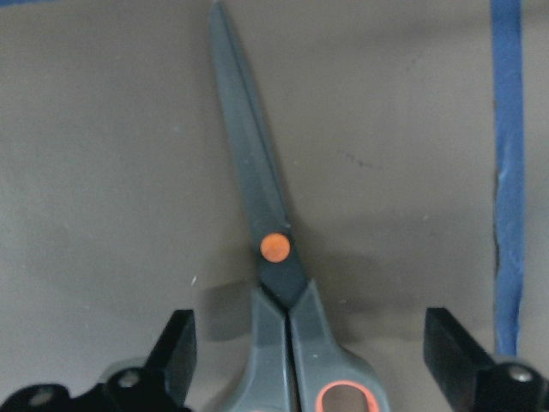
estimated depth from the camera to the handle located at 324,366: 14.2cm.
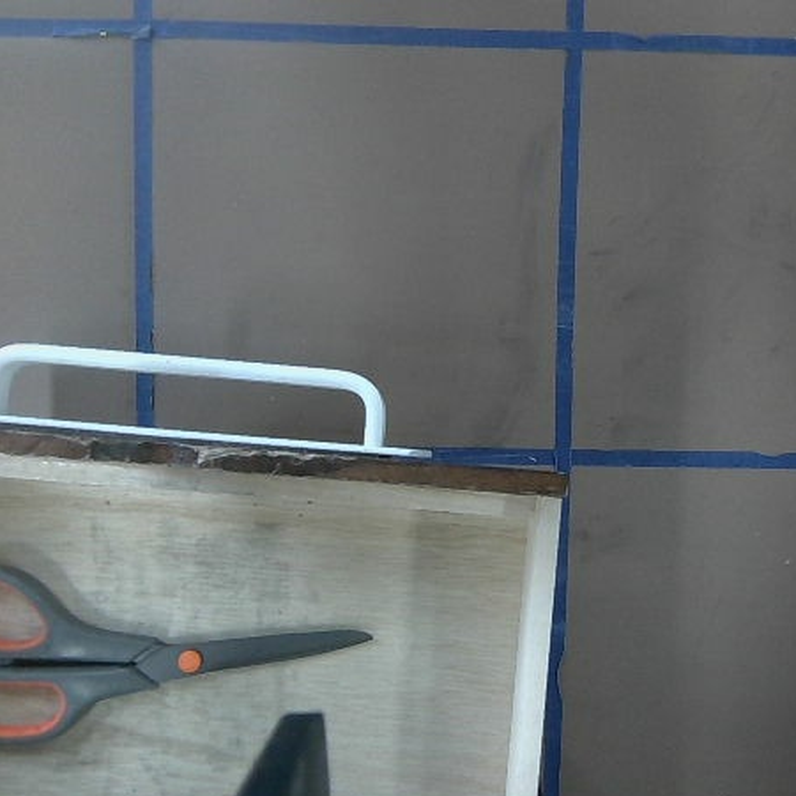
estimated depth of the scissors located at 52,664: 36.1cm.
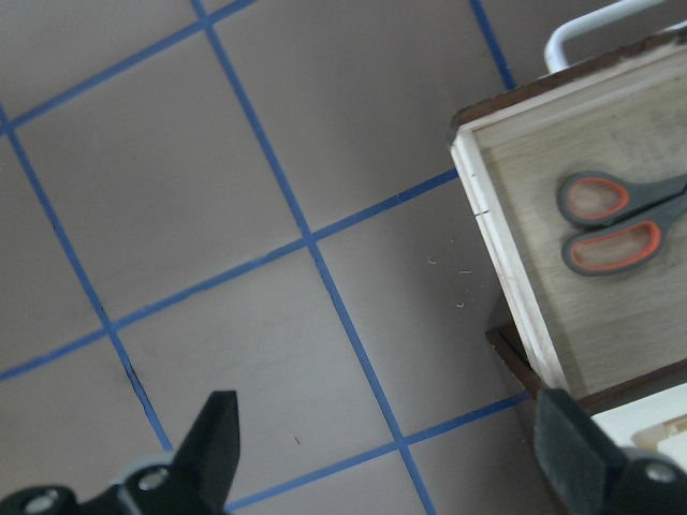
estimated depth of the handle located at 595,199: 36.2cm.
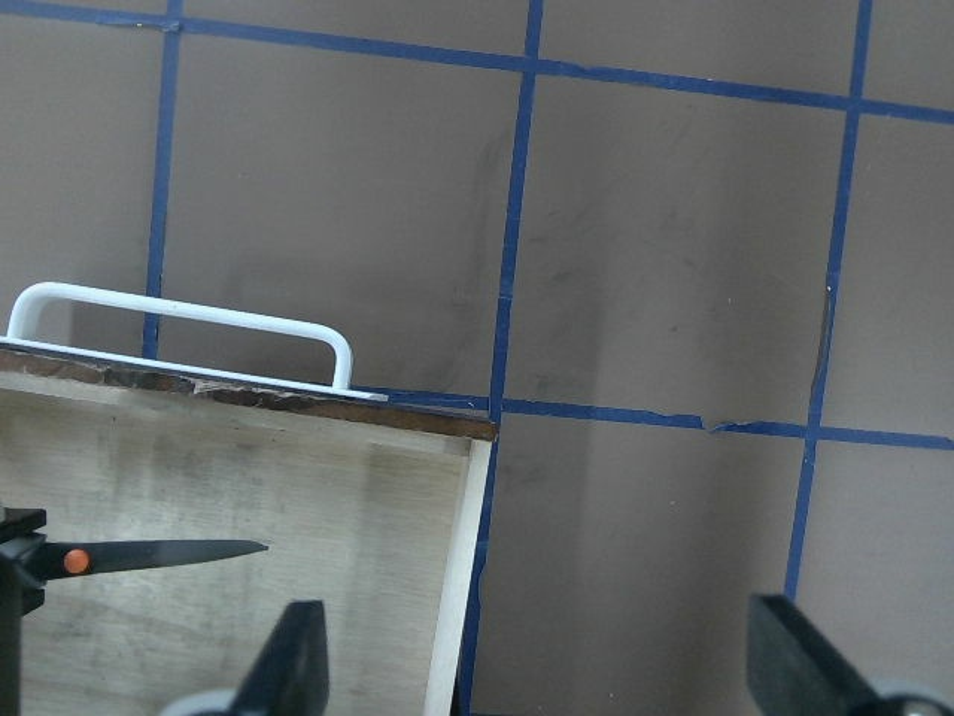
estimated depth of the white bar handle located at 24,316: 34.6cm.
